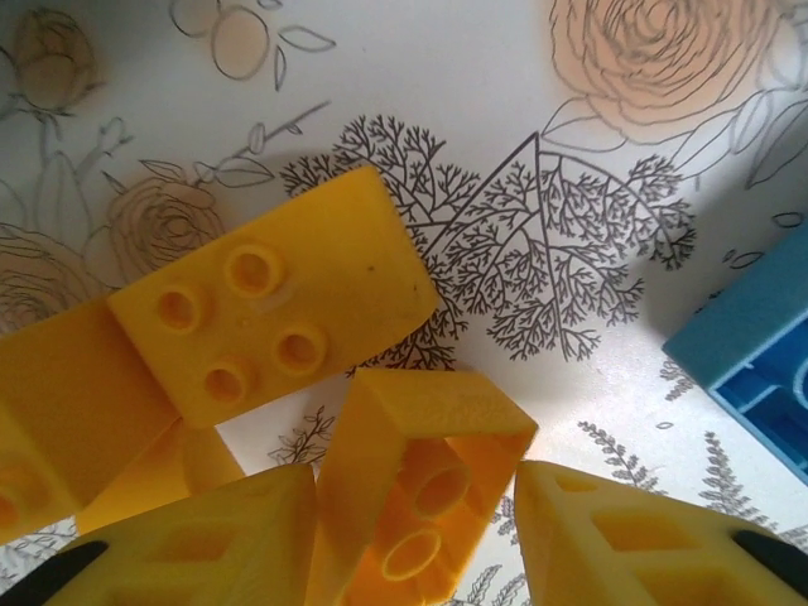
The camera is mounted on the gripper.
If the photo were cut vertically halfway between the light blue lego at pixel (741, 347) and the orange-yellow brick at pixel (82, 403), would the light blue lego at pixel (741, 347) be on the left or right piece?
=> Right.
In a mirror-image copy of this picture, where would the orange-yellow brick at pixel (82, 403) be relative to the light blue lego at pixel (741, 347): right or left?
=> Right.
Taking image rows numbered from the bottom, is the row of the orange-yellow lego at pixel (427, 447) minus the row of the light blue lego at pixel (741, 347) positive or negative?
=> Negative.
